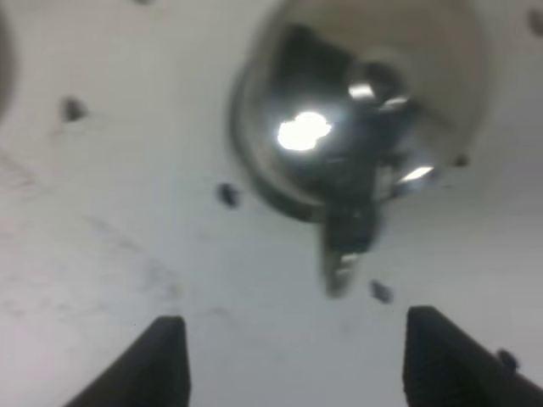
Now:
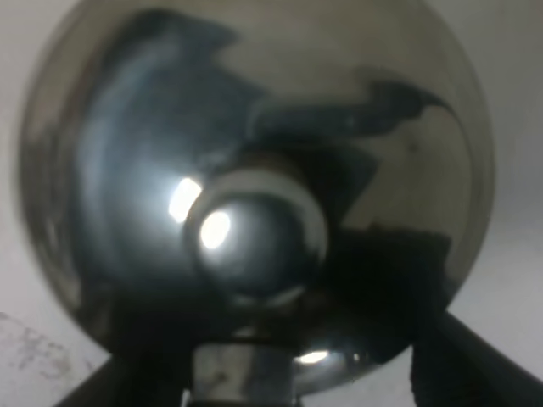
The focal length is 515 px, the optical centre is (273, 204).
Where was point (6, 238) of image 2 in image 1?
[152, 184]
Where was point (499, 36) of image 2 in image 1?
[493, 55]
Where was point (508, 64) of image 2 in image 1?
[501, 74]
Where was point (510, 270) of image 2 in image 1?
[511, 222]
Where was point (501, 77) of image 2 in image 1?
[496, 83]
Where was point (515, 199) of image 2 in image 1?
[512, 169]
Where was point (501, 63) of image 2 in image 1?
[495, 73]
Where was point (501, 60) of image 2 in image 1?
[496, 71]
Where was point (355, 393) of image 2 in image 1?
[398, 318]
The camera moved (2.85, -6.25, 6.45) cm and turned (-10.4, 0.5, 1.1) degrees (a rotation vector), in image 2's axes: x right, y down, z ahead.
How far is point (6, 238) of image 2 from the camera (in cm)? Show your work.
Match in image 1: (152, 184)
Lens distortion: small
With the camera's turn undone = (152, 184) rotated by (10.4, -0.5, -1.1) degrees = (143, 91)
Disparity in y = 91 - 238 = -147 px
Pixels from centre = 91 - 204 = -113 px
Depth = (focal length · move down - pixels from centre · move ahead) / disparity = (515 · (-6.25) - (-113) · 6.45) / (-147) = (-3218.75 - (-728.85)) / (-147) = -2489.9 / (-147) = 16.9 cm
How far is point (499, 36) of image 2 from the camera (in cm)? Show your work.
Match in image 1: (493, 55)
Lens distortion: small
With the camera's turn undone = (493, 55) rotated by (10.4, -0.5, -1.1) degrees = (500, -57)
Disparity in y = -57 - 36 = -93 px
Pixels from centre = -57 - 204 = -261 px
Depth = (focal length · move down - pixels from centre · move ahead) / disparity = (515 · (-6.25) - (-261) · 6.45) / (-93) = (-3218.75 - (-1683.45)) / (-93) = -1535.3 / (-93) = 16.5 cm
